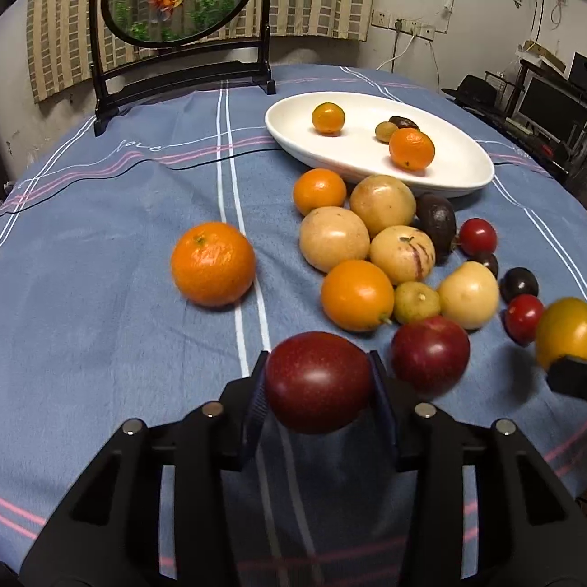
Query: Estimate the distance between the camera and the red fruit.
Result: 9.0 centimetres
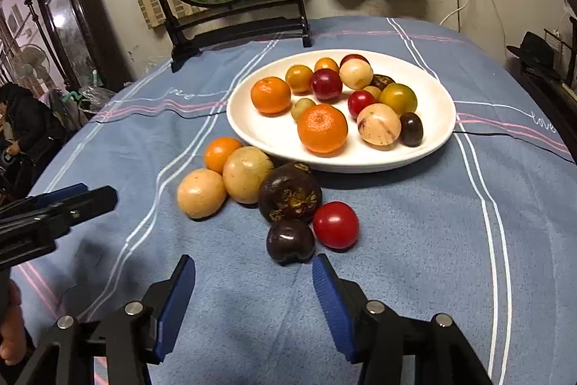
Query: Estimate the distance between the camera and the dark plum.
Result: 15.2 centimetres
